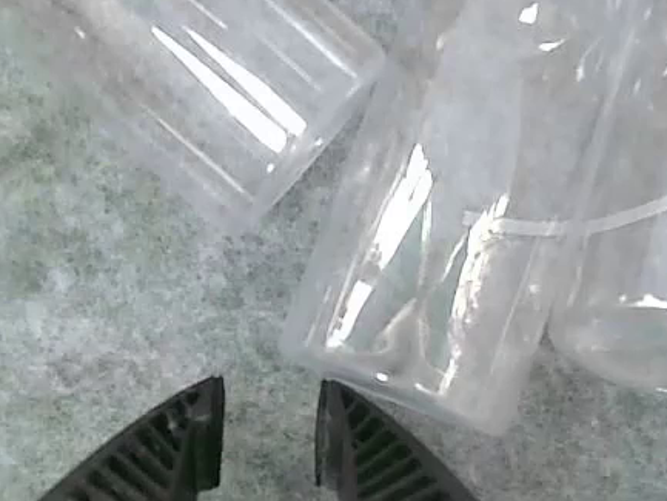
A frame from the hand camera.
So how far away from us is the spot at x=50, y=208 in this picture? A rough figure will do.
approximately 135 mm

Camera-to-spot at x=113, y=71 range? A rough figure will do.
approximately 140 mm

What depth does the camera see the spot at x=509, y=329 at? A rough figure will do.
approximately 148 mm

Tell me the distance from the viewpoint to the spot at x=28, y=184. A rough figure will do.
approximately 135 mm

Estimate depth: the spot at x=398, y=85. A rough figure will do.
approximately 151 mm

